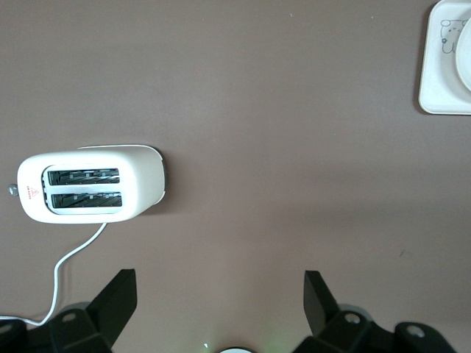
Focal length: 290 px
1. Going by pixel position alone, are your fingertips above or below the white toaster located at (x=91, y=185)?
In the camera image, the fingertips are below the white toaster located at (x=91, y=185).
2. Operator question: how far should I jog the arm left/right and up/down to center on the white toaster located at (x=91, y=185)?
That's 25.6 centimetres left and 2.0 centimetres up.
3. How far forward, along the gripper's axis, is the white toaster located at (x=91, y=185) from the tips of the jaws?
35.5 centimetres along the approach axis.
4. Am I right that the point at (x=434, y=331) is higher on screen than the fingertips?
No.
